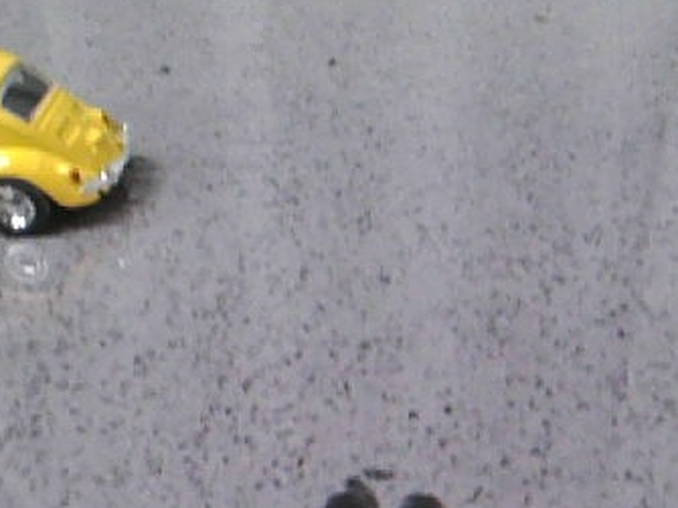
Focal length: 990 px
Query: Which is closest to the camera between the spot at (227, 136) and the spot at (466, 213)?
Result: The spot at (466, 213).
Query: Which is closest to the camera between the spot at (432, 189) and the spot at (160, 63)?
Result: The spot at (432, 189).
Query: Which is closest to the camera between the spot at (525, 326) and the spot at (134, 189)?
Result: The spot at (525, 326).
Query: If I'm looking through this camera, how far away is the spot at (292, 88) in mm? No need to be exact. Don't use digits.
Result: Three hundred forty-six millimetres.
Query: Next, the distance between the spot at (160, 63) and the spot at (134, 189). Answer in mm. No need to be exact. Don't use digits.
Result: Ninety-three millimetres.
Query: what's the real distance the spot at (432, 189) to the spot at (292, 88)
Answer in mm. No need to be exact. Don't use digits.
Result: Eighty-six millimetres.
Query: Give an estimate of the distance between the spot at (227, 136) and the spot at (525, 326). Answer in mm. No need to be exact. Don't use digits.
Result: One hundred thirty millimetres.
